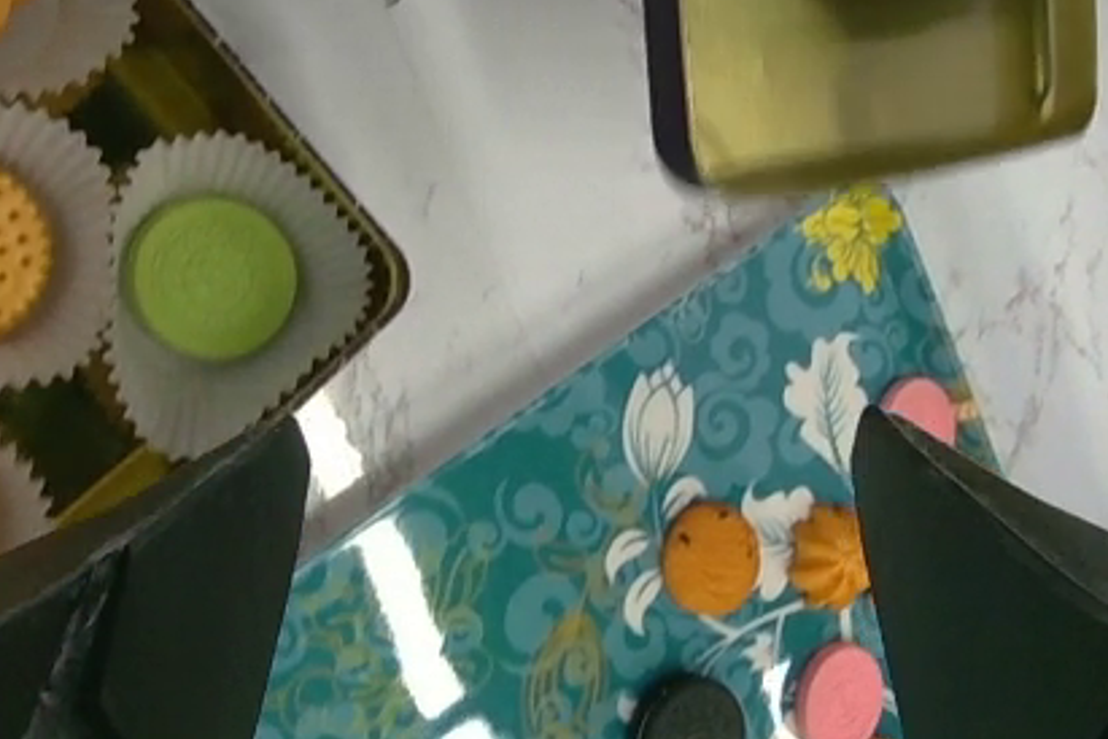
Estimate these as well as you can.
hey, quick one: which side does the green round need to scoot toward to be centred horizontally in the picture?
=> right
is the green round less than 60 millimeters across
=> yep
